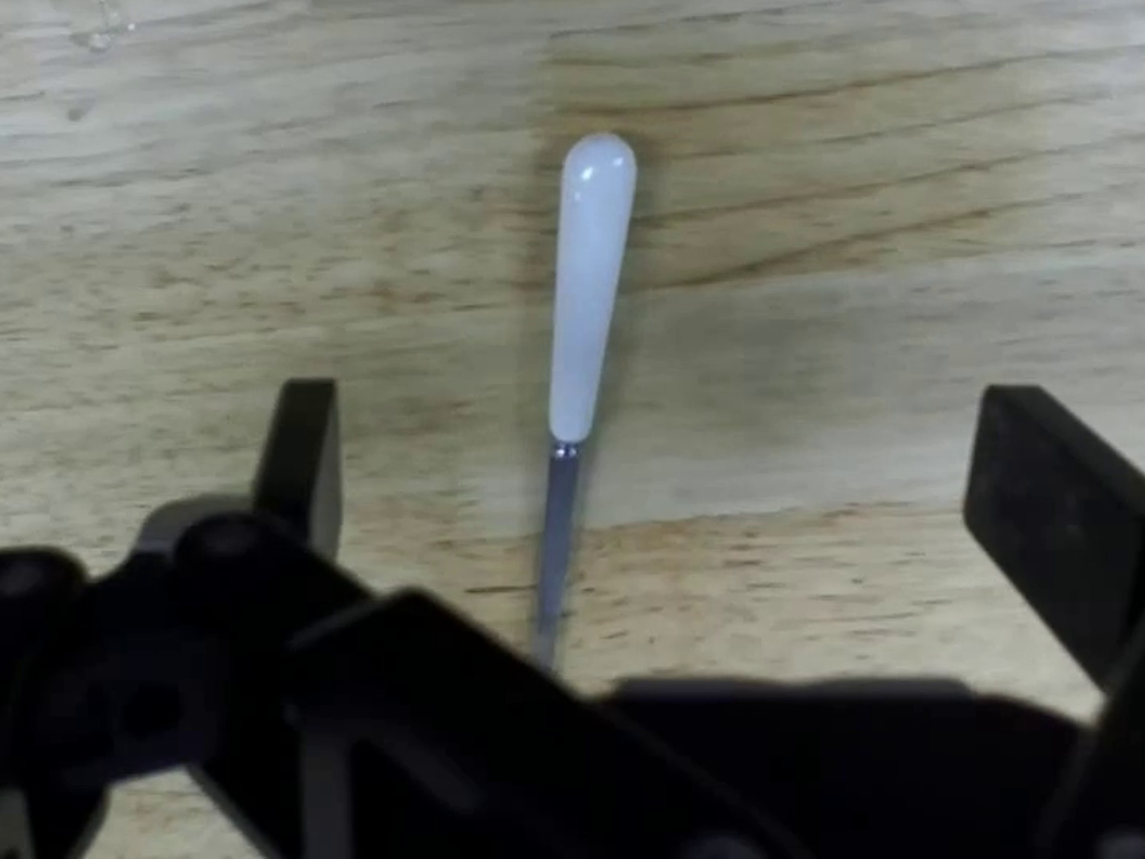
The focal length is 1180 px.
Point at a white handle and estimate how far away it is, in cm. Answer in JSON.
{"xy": [596, 206], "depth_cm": 22.0}
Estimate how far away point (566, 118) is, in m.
0.222
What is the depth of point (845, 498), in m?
0.244
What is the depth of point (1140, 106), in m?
0.219
